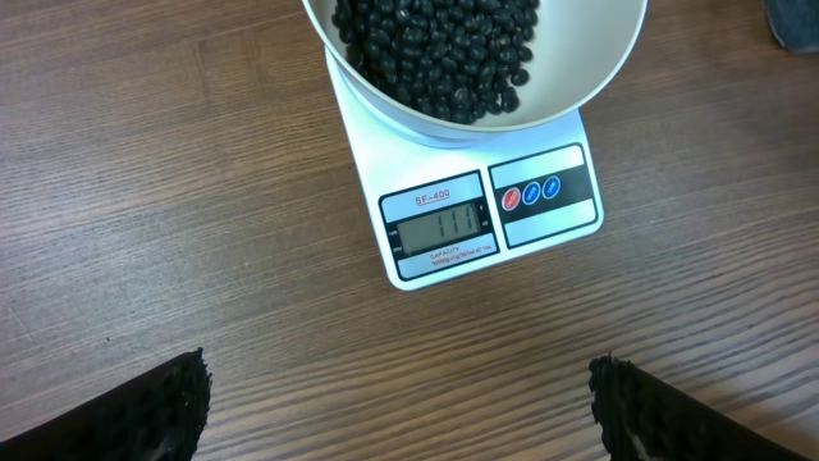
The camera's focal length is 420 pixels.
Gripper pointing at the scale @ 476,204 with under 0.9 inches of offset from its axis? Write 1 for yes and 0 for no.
0

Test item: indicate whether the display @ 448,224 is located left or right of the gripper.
Looks like right.

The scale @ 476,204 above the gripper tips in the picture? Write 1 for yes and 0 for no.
1.

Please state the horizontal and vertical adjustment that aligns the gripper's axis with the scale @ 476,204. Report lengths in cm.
The gripper should go 4.2 centimeters right and 2.9 centimeters down.

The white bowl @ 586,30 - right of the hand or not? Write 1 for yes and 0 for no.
1

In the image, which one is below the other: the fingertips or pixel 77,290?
The fingertips appear below pixel 77,290 in the image.

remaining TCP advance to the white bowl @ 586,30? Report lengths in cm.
That'd be 18.3 centimeters.

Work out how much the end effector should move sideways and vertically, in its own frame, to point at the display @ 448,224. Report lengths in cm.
It's 2.4 centimeters right and 4.0 centimeters down.

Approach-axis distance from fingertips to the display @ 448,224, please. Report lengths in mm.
168 millimeters forward.

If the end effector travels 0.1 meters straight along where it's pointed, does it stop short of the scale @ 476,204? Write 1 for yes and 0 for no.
1

